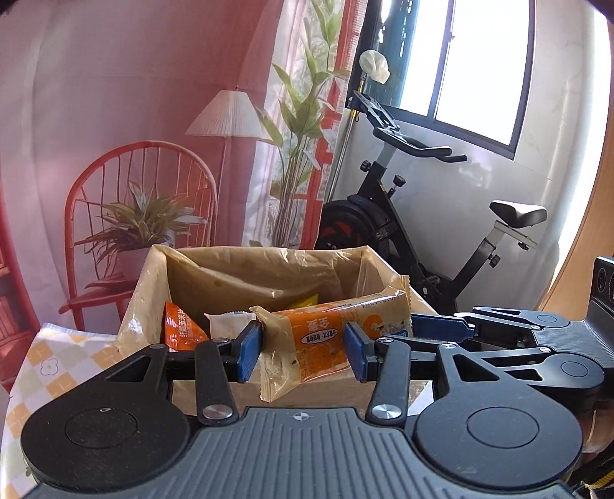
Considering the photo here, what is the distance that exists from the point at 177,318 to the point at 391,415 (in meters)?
0.299

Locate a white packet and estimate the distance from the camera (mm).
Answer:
(228, 324), 286 mm

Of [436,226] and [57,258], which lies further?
[436,226]

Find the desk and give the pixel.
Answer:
(42, 365)

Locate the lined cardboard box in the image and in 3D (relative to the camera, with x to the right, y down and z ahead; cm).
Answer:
(150,284), at (-15.7, 2.6, 26.7)

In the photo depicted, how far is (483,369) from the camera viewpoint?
0.075 meters

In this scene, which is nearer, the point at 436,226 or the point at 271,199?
the point at 271,199

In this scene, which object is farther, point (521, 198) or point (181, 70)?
point (521, 198)

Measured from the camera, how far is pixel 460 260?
125.6 centimetres

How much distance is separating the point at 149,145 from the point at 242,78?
286mm

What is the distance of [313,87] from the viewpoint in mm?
796

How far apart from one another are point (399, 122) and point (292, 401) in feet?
4.937

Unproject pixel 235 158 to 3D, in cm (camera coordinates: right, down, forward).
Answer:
(-17.6, -27.0, 72.1)

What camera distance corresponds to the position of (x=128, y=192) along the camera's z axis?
533 mm

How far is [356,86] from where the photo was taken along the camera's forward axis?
4.728 feet

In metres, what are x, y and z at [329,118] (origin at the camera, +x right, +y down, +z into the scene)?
(0.099, -0.501, 0.924)

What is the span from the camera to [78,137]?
388mm

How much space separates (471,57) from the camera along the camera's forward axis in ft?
3.456

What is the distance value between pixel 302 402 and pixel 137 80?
61.5 centimetres

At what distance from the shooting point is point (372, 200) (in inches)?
49.79

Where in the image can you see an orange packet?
[180, 326]
